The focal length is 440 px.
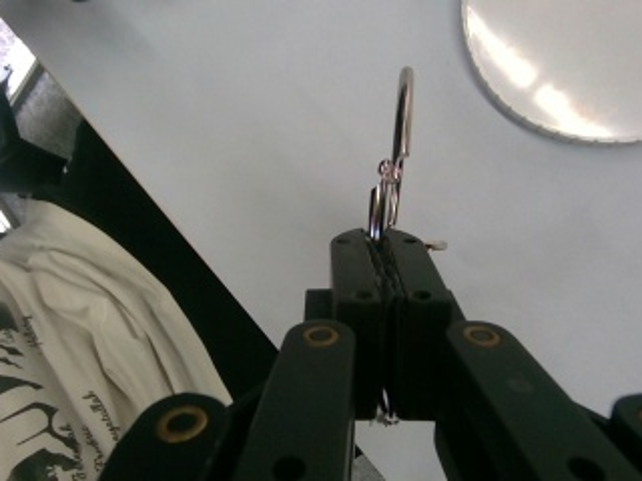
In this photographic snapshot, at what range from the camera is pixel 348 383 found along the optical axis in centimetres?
6.1

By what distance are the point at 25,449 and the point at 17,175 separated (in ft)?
0.998

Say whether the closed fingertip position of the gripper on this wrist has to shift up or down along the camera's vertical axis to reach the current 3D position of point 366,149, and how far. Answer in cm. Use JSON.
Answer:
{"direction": "up", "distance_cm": 6.8}

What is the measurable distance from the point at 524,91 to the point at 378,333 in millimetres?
218

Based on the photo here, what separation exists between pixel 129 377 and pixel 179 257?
122 mm

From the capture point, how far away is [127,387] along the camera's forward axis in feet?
1.370

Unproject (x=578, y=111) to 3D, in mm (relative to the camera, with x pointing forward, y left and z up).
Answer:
(235, -143, 72)

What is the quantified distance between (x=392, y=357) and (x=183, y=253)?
1.204 feet

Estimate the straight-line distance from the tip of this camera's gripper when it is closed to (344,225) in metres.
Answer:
0.192

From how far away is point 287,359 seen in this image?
0.066 m

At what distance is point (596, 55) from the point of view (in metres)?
0.230

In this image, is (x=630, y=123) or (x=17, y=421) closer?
(x=630, y=123)

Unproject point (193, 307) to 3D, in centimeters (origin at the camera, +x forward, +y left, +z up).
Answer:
(42.6, 12.3, -6.5)

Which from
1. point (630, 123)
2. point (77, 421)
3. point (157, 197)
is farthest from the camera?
point (77, 421)

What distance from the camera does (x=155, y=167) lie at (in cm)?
35.2

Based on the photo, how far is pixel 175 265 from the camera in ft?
1.401

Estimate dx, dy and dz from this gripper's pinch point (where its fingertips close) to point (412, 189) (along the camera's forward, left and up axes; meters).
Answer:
(0.172, -0.047, 0.040)

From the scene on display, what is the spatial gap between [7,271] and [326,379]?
494mm

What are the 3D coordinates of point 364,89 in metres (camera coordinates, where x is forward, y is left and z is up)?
(0.288, -0.029, 0.101)

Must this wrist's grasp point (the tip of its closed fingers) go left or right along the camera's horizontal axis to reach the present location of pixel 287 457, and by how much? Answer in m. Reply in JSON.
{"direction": "left", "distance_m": 0.017}

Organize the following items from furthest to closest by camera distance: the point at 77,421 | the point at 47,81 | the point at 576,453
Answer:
1. the point at 47,81
2. the point at 77,421
3. the point at 576,453

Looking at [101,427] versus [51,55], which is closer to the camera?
[51,55]

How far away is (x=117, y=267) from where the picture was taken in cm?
44.5

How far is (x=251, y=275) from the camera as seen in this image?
33.2 cm

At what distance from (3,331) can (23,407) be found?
0.072 meters

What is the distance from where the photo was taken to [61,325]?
42.1cm
